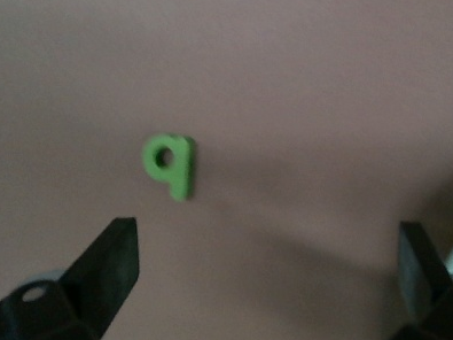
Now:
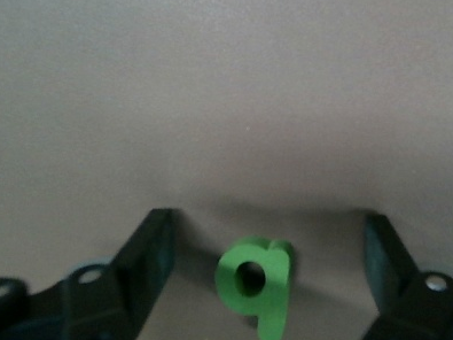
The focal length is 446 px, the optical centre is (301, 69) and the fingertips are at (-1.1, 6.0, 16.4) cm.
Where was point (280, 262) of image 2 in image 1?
[183, 147]
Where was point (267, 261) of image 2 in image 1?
[174, 145]
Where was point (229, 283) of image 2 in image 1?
[150, 159]
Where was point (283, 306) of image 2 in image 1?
[186, 175]
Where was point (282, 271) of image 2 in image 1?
[184, 152]
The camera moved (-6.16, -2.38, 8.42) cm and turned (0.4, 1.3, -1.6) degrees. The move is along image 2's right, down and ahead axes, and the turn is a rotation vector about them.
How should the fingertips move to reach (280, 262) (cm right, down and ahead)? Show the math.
Same point in image 1: (183, 147)
Lens distortion: small
Corrected for the turn = (183, 147) rotated by (-0.4, -1.3, 1.6) degrees = (170, 147)
Parallax in y = 147 - 262 = -115 px
Pixels from centre = 147 - 69 = 78 px
Depth = (focal length * move down - pixels from centre * move ahead) / parallax = (446 * (-2.38) - 78 * 8.42) / (-115) = (-1061.48 - 656.76) / (-115) = -1718.24 / (-115) = 14.9 cm
Right of the camera = (x - centre x) * depth / focal length = (280 - 301) * 14.9 / 446 = -0.7 cm
Down from the camera = (y - centre y) * depth / focal length = (262 - 69) * 14.9 / 446 = 6.4 cm
From the fingertips = (right, down, depth) - fingertips = (-0.7, 6.4, 14.9) - (-1.1, 6.0, 16.4) = (0.4, 0.4, -1.5) cm
Would closing now pinch that exact spot? yes
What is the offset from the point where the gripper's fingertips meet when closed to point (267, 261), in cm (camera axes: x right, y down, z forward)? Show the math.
Same point in image 1: (174, 145)
Lens distortion: small
Corrected for the turn = (174, 145) rotated by (-0.4, -1.3, 1.6) degrees = (161, 145)
Parallax in y = 145 - 261 = -116 px
Pixels from centre = 145 - 69 = 76 px
Depth = (focal length * move down - pixels from centre * move ahead) / parallax = (446 * (-2.38) - 76 * 8.42) / (-116) = (-1061.48 - 639.92) / (-116) = -1701.4 / (-116) = 14.7 cm
Right of the camera = (x - centre x) * depth / focal length = (267 - 301) * 14.7 / 446 = -1.1 cm
Down from the camera = (y - centre y) * depth / focal length = (261 - 69) * 14.7 / 446 = 6.3 cm
From the fingertips = (right, down, depth) - fingertips = (-1.1, 6.3, 14.7) - (-1.1, 6.0, 16.4) = (0.0, 0.3, -1.7) cm
Would closing now pinch that exact spot? yes
